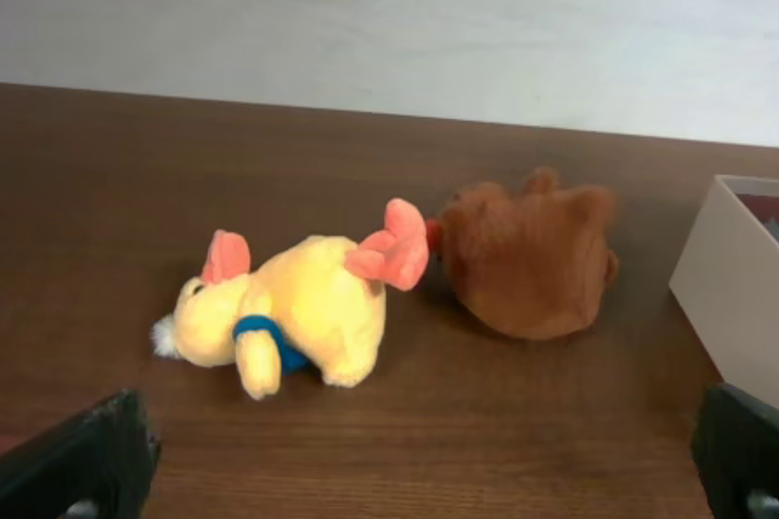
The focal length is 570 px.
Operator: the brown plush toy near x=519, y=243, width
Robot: ~9.7 cm
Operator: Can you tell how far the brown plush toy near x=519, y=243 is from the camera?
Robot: ~32.8 cm
